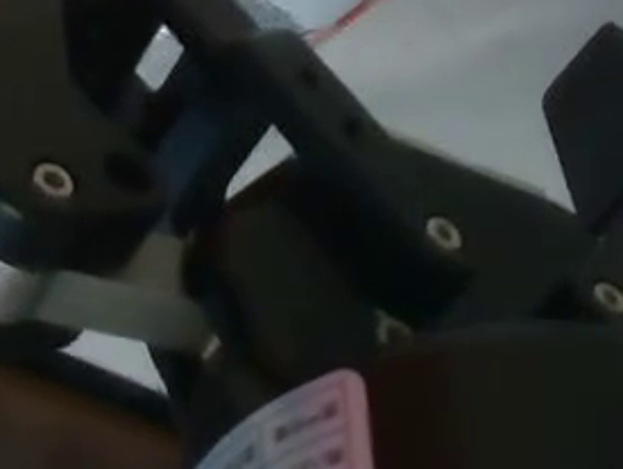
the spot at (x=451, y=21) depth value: 38.5 cm
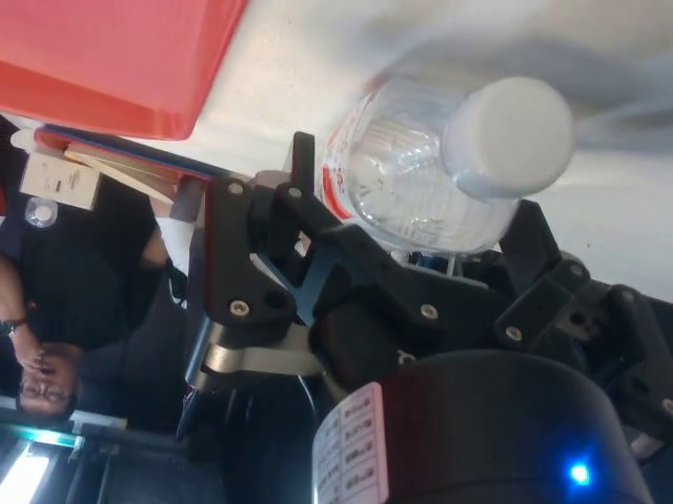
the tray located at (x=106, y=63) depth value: 34.1 cm
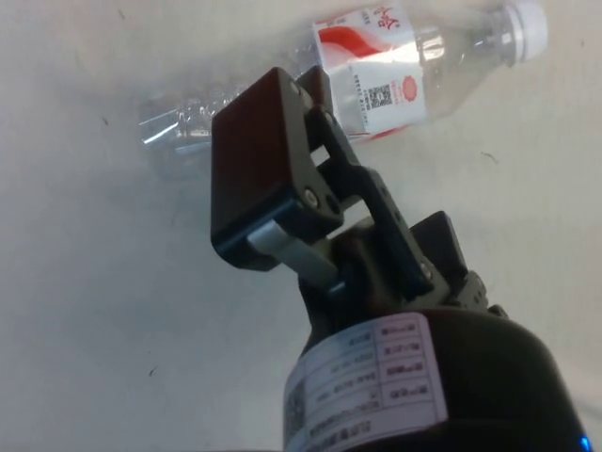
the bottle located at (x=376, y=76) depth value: 29.8 cm
